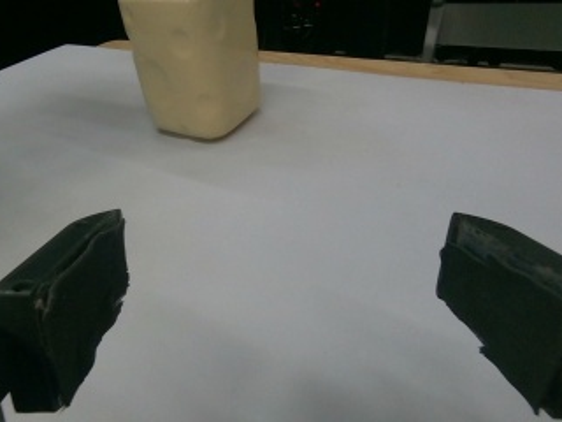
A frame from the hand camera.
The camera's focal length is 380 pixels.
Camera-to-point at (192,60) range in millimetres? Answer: approximately 267mm
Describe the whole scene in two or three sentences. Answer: A gripper with two dark, worn-looking fingers is open above a plain white surface. A cream-coloured object with shallow round dents stands toward the back left, its top cut off by the edge of the photo. Beyond the light wooden edge of the surface, the background is mostly dark.
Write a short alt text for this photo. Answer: Two dark gripper fingers are held open over a white tabletop with a cream-coloured object near the back.
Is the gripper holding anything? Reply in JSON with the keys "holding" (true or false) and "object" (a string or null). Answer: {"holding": false, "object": null}
